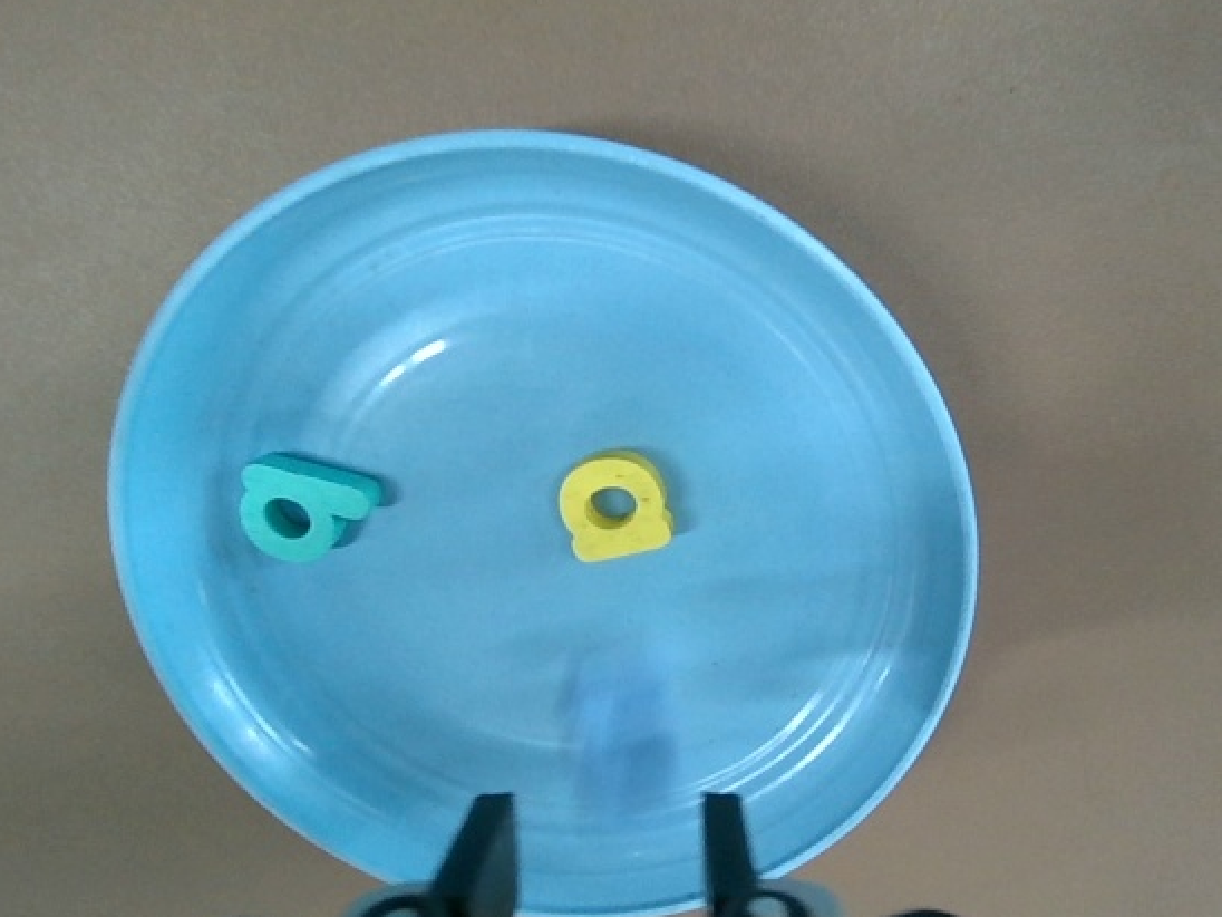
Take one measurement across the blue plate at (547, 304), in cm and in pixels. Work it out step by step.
True size ≈ 19.4 cm
Opposite edges: (120, 407), (969, 640)
Size in pixels = √((969 − 120)² + (640 − 407)²) = 880 px
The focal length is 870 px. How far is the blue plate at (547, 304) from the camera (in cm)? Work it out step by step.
Distance = focal length × true size ÷ size in pixels = 870 × 19.4 ÷ 880 = 19.2 cm
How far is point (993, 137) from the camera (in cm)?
17.7
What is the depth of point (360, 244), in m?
0.184
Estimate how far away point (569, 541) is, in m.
0.214
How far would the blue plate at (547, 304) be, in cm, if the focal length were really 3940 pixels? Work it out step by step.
Distance = focal length × true size ÷ size in pixels = 3940 × 19.4 ÷ 880 = 86.9 cm
